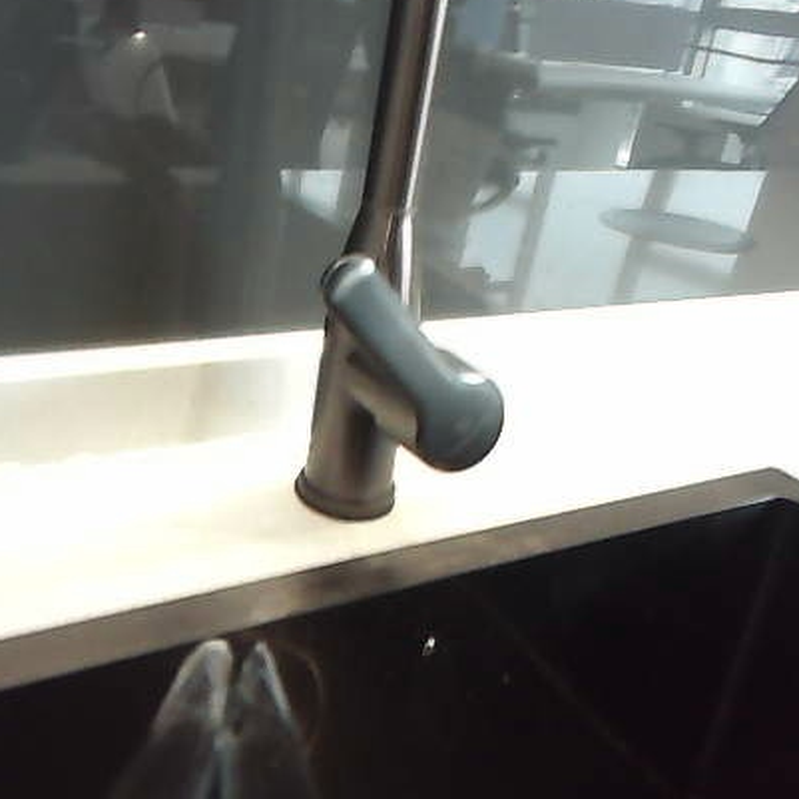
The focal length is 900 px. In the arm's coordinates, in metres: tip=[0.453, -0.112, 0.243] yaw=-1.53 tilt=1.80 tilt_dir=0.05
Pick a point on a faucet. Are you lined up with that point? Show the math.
Faucet: at (393, 391)
Where the gripper would land if lowered straight down: below the picture
Gap right in the picture ≈ 0.040 m
Gap up in the picture ≈ 0.249 m
Picture right, in the arm's axes = (cos(yaw), sin(yaw)) = (cos(-1.53), sin(-1.53)) = (0.041, -0.999)
Picture up, in the arm's axes = (-sin(yaw), cos(yaw)) = (0.999, 0.041)
Move = gap right · picture right + gap up · picture up = 0.040 · (0.041, -0.999) + 0.249 · (0.999, 0.041) = (0.250, -0.030) m
Goal = tip + move = (0.453, -0.112) + (0.250, -0.030) = (0.703, -0.142) m
Distance to move = √(0.250² + (-0.030)²) = 0.252 m
Lined up (within 0.02 m)? 0.252 ≥ 0.02, so no
